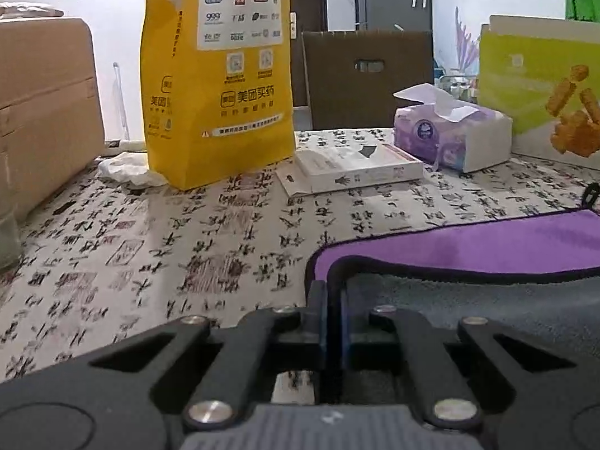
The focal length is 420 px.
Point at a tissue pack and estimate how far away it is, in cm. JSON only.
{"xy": [447, 131], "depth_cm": 47.7}
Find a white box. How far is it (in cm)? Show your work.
Location: (316, 169)
Edges: (277, 175), (413, 157)
Size in the image = √((413 − 277)² + (175 − 157)²) = 137 px
Real size ≈ 15.9 cm
Depth = focal length × real size / size in the image = 420 × 15.9 / 137 = 48.7 cm
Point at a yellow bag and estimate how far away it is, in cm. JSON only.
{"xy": [217, 98], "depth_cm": 43.1}
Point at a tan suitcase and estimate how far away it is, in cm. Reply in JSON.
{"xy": [2, 86], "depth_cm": 32.8}
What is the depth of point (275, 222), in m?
0.379
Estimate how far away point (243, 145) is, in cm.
48.2
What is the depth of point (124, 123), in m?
2.555
